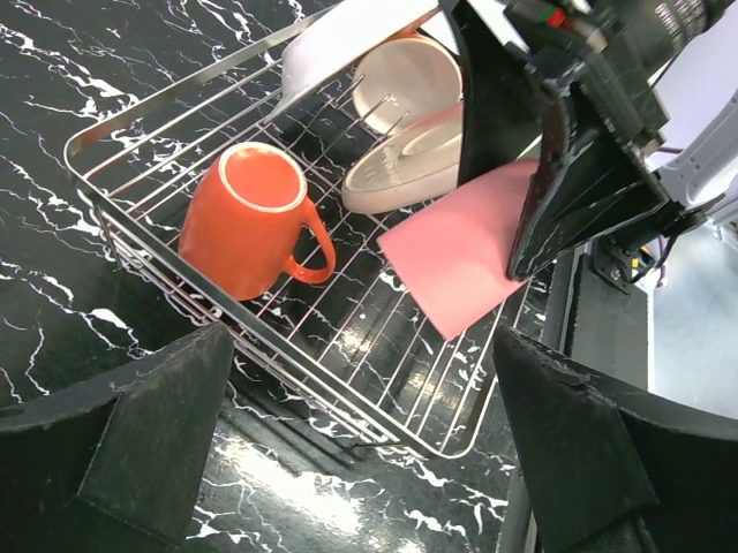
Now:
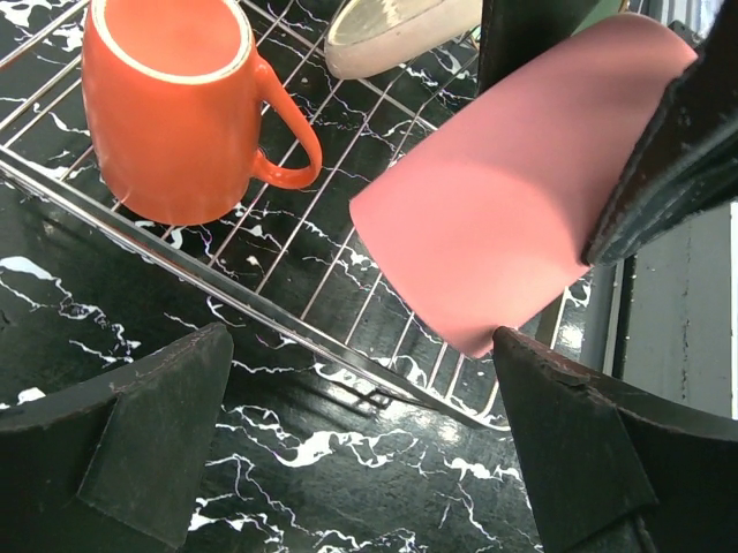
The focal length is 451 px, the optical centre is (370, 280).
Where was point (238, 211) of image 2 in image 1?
[264, 296]
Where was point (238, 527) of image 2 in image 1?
[236, 540]
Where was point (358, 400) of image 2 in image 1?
[340, 451]
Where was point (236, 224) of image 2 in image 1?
[264, 304]
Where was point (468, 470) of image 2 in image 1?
[423, 522]
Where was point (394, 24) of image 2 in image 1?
[393, 185]
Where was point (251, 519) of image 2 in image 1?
[247, 535]
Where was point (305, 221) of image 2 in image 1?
[313, 309]
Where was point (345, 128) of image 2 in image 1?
[349, 244]
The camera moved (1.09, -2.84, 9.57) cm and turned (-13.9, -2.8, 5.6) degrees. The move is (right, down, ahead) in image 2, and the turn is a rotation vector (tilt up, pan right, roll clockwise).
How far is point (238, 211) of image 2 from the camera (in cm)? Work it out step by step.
In image 1: (264, 296)
Lens distortion: small
With the camera's turn undone = (264, 296) rotated by (13.9, 2.8, -5.6) degrees = (282, 195)
Parallax in x = 282 − 238 = 44 px
Pixels from centre = 282 − 370 = -88 px
Depth = (focal length × move right − pixels from centre × move ahead) ÷ parallax = (451 × 1.09 − (-88) × 9.57) ÷ 44 = (491.59 − (-842.16)) ÷ 44 = 1333.75 ÷ 44 = 30.3 cm
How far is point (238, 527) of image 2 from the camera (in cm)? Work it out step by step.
In image 1: (236, 540)
Lens distortion: small
With the camera's turn undone = (236, 540) rotated by (13.9, 2.8, -5.6) degrees = (290, 417)
Parallax in y = 417 − 527 = -110 px
Pixels from centre = 417 − 280 = 137 px
Depth = (focal length × move down − pixels from centre × move ahead) ÷ parallax = (451 × (-2.84) − 137 × 9.57) ÷ (-110) = (-1280.84 − 1311.09) ÷ (-110) = -2591.93 ÷ (-110) = 23.6 cm
